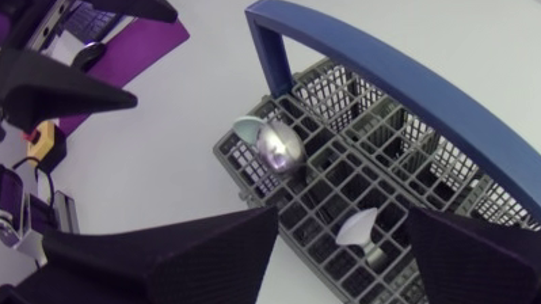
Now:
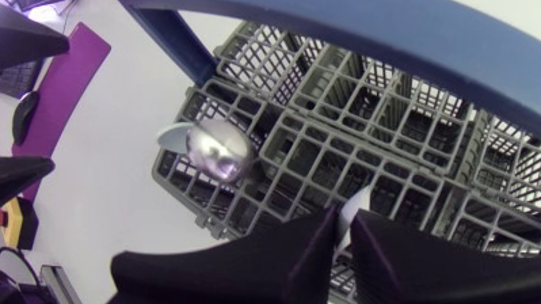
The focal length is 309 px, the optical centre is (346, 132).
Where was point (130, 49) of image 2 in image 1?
[207, 44]
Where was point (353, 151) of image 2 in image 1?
[376, 179]
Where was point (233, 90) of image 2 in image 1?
[301, 109]
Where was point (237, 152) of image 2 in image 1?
[292, 154]
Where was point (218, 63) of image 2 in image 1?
[294, 85]
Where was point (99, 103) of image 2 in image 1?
[166, 79]
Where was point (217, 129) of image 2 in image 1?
[283, 132]
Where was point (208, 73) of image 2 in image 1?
[284, 90]
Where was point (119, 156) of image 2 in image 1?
[171, 129]
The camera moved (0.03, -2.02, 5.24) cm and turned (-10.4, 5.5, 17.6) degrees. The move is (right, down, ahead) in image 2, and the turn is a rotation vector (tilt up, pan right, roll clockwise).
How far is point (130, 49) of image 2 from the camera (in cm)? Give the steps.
Match in image 1: (207, 44)
Lens distortion: too large to triangulate
Depth by eye ≈ 38.0 cm
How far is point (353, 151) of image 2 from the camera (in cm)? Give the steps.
Match in image 1: (376, 179)
Lens distortion: small
Corrected for the turn = (376, 179) rotated by (10.4, -5.5, -17.6) degrees = (351, 117)
Disparity in y = 117 - 151 = -34 px
Pixels from centre = 117 - 132 = -15 px
Depth = (focal length * move down - pixels from centre * move ahead) / disparity = (309 * (-2.02) - (-15) * 5.24) / (-34) = (-624.18 - (-78.6)) / (-34) = -545.58 / (-34) = 16.0 cm
